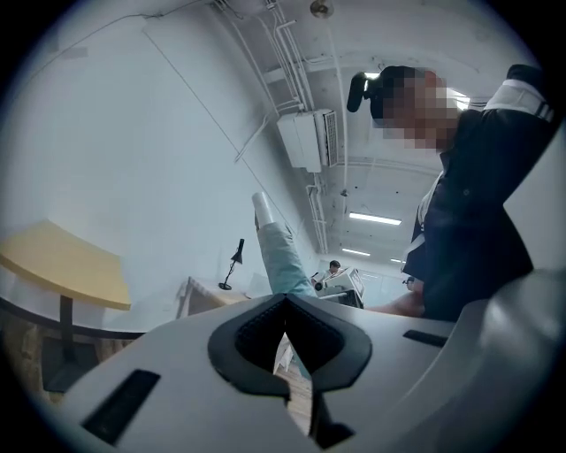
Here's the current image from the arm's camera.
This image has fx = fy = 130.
the umbrella at x=280, y=253 vs the point at x=162, y=230 closest: The umbrella at x=280, y=253
the point at x=196, y=142 camera distance: 0.96 meters
depth of the point at x=226, y=167: 1.33 meters
distance camera to the point at x=363, y=228: 5.02 meters
the point at x=374, y=302 depth (from camera): 5.03 meters
distance from camera to the point at x=377, y=299: 5.04 meters
